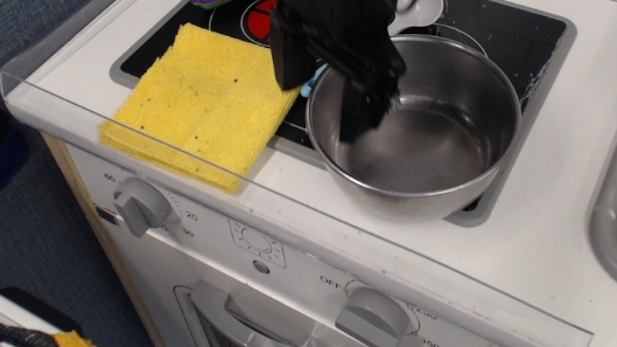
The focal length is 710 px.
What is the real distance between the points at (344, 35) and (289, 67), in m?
0.07
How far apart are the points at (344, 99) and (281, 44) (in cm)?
5.5
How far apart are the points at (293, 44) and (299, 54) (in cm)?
1.1
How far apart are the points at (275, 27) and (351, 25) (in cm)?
5.5
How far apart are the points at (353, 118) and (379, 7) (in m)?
0.06
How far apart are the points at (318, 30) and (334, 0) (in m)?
0.03
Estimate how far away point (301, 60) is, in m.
0.43
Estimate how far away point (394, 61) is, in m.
0.36
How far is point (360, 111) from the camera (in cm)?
37.9
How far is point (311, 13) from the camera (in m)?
0.38
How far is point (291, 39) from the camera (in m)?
0.41
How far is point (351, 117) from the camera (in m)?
0.39
